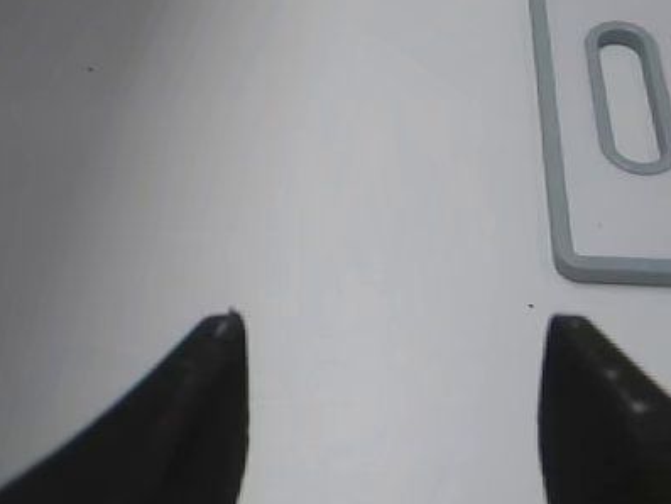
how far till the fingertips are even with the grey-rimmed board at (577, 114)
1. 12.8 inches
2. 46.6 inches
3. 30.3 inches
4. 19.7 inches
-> 1.
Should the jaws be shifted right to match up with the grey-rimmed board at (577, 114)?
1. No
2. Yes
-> 2.
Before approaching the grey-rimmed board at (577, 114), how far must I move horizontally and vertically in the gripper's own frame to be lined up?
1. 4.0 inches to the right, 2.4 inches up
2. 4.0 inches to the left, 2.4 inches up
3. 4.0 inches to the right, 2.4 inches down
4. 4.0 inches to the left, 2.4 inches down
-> 3.
